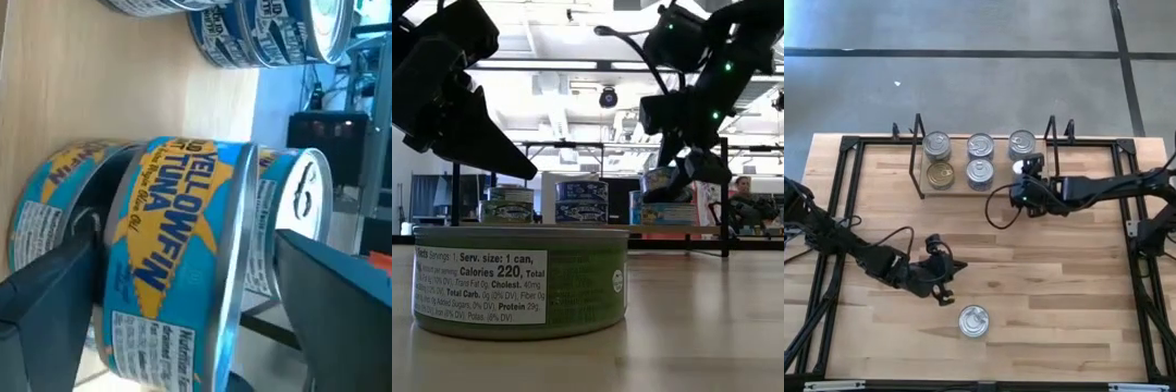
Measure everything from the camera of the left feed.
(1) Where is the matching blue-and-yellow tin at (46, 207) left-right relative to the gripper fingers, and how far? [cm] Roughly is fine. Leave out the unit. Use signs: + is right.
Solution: -5
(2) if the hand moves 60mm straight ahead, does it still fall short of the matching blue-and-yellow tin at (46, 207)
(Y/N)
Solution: N
